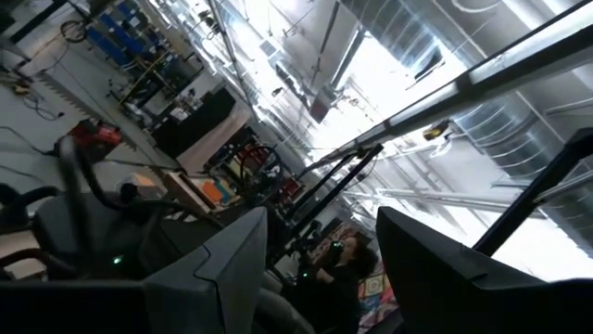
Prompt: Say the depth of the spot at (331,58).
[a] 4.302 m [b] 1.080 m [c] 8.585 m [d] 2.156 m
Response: [a]

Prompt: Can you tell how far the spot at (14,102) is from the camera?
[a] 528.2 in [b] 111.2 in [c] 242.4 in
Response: [b]

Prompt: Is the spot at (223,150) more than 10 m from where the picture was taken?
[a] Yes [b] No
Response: [b]

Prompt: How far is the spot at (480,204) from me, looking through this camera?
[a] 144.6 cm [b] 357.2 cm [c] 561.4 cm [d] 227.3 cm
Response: [b]

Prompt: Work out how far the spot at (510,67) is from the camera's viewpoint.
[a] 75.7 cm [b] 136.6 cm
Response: [b]

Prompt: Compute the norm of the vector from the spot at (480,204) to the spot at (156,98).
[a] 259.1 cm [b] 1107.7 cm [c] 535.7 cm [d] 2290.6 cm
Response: [c]

